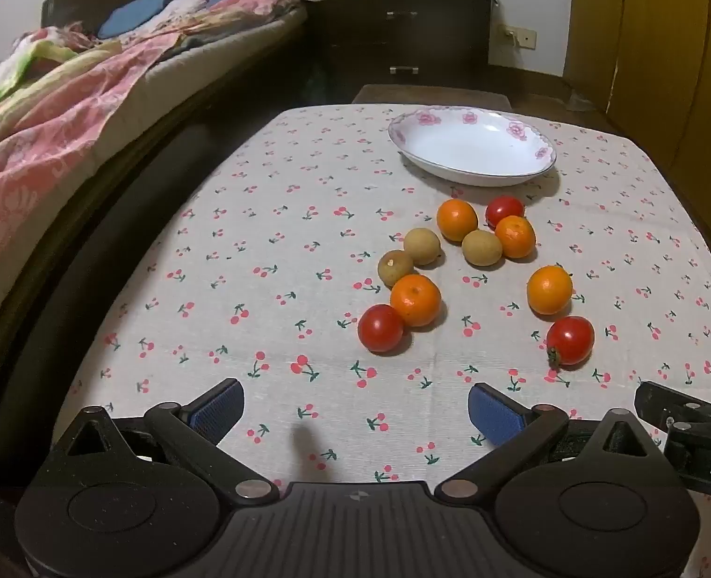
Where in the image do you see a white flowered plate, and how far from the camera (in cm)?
(472, 146), 37.9 cm

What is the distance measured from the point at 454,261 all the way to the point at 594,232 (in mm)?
158

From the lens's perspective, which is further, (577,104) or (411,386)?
(577,104)

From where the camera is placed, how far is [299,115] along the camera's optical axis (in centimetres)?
49.8

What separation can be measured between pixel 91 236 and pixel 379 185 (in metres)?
0.281

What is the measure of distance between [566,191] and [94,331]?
491mm

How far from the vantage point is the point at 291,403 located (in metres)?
0.200

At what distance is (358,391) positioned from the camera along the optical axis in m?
0.203

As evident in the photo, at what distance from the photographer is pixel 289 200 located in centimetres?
33.3

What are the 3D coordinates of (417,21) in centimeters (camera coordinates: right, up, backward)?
(19.0, 84.5, -85.1)

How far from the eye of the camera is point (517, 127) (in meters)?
0.370

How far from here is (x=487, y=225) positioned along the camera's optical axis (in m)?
0.292

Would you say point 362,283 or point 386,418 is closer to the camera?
point 386,418

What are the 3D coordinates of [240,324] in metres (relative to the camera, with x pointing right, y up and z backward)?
(-0.082, -0.025, -0.240)

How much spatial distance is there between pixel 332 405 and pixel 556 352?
143 millimetres

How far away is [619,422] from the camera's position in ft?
0.230

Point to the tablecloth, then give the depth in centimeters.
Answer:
(290, 251), 28.5 centimeters

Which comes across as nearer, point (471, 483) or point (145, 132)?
point (471, 483)

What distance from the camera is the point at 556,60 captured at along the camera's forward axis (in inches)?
44.16
